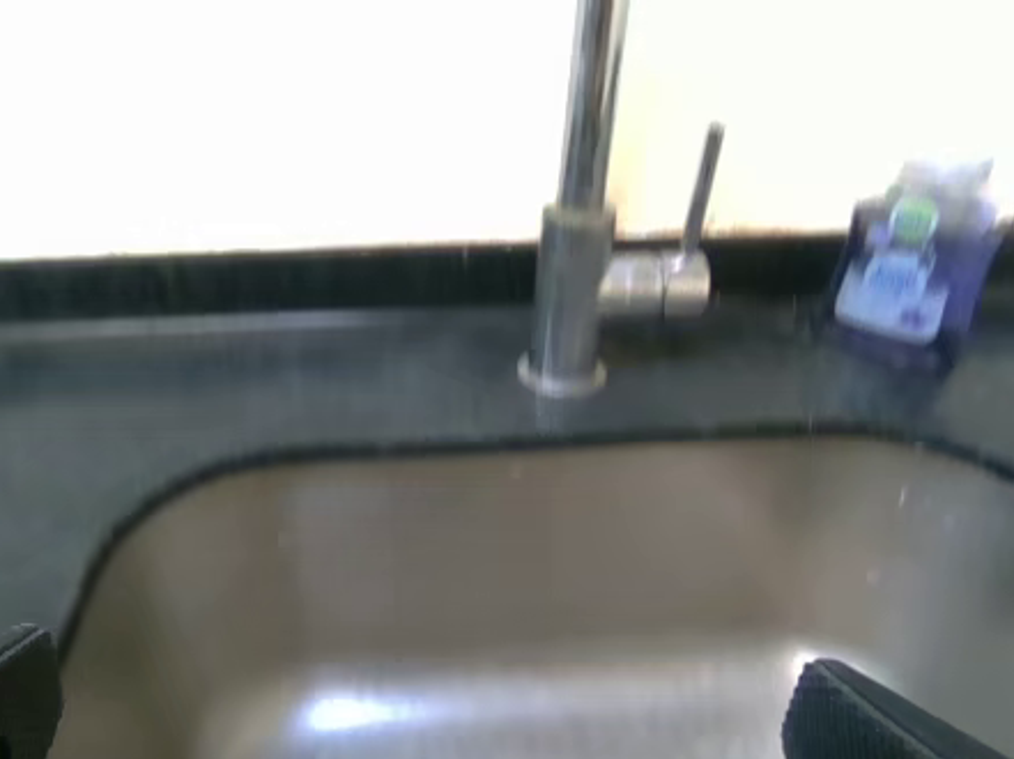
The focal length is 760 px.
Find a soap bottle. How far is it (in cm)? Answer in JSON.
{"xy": [927, 231], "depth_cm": 39.7}
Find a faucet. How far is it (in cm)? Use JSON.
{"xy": [633, 286], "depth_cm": 38.0}
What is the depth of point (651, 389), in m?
0.39
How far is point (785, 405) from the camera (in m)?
0.38
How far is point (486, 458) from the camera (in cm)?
35.7
